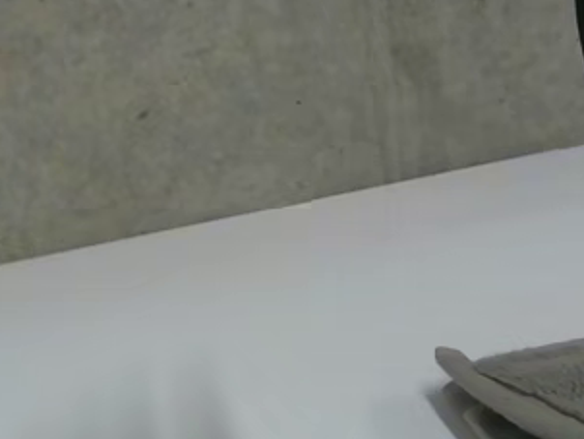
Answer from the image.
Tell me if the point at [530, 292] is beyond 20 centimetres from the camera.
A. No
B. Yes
B
